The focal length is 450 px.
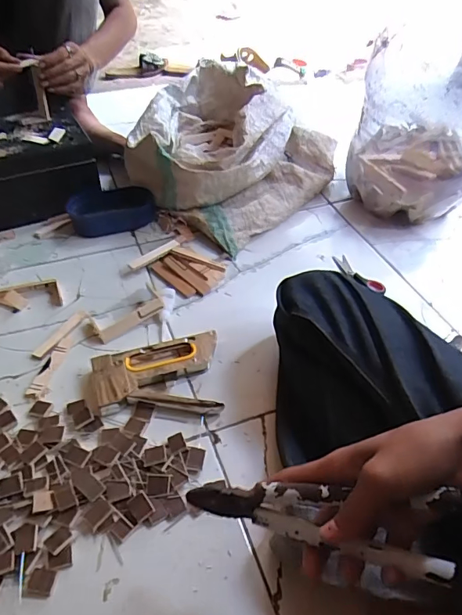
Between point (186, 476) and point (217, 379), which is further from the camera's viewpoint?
point (217, 379)

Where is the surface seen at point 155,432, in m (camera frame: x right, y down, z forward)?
(-0.091, 0.150, 0.546)

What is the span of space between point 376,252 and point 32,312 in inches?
23.17

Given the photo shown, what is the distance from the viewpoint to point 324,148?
951 mm

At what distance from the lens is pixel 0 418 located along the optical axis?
55.0 centimetres

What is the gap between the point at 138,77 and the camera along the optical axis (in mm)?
1663

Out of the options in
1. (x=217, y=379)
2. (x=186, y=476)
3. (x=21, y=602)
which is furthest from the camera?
(x=217, y=379)

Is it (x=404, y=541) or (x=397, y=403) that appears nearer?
(x=404, y=541)

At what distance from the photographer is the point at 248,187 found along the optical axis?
85.6 cm

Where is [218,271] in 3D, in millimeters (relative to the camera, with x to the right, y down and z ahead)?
(-21, -59, 746)

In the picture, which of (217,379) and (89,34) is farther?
(89,34)

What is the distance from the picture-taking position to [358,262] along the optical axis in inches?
31.24

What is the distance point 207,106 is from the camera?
105.4 cm

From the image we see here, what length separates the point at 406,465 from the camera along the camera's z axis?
313mm

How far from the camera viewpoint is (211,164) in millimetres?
750

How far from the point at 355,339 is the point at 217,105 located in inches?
30.31

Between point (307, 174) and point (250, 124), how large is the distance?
6.14 inches

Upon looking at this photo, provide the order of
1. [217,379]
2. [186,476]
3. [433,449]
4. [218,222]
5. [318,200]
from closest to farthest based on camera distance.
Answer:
[433,449]
[186,476]
[217,379]
[218,222]
[318,200]

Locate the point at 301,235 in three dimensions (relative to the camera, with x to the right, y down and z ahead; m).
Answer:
(0.131, -0.135, 0.842)

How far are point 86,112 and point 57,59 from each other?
206 mm

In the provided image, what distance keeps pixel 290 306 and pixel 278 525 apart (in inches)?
9.91

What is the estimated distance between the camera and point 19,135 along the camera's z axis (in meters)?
0.806

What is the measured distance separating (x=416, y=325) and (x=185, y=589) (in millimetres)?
362
